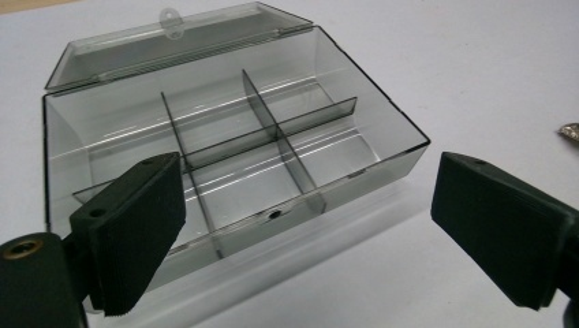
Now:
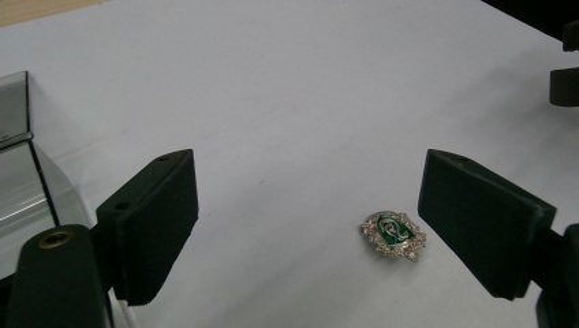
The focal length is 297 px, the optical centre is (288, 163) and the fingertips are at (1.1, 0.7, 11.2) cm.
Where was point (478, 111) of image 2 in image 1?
out of view
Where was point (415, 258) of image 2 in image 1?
out of view
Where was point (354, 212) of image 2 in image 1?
[550, 121]
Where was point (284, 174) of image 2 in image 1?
[481, 88]
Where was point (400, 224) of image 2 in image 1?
out of view
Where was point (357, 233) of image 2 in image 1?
[556, 135]
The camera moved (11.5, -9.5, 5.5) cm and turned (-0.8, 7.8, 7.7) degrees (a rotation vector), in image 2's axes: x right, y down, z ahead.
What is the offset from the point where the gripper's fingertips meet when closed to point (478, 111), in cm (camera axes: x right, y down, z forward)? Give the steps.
Match in image 1: out of view, so can't triangulate
Depth by eye ≈ 25.8 cm
Right of the camera ≈ 16.8 cm
Down from the camera ≈ -4.6 cm
Offset = (right, down, depth) − fingertips = (16.8, -4.6, 25.8) − (1.1, 0.7, 11.2) = (15.7, -5.3, 14.6) cm
Would the fingertips close on that exact spot? no
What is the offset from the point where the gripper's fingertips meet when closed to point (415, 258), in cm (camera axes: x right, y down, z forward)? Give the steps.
Match in image 1: out of view, so can't triangulate
Depth by eye ≈ 17.1 cm
Right of the camera ≈ 7.4 cm
Down from the camera ≈ 5.6 cm
Offset = (right, down, depth) − fingertips = (7.4, 5.6, 17.1) − (1.1, 0.7, 11.2) = (6.3, 4.9, 5.9) cm
Would the fingertips close on that exact spot? no
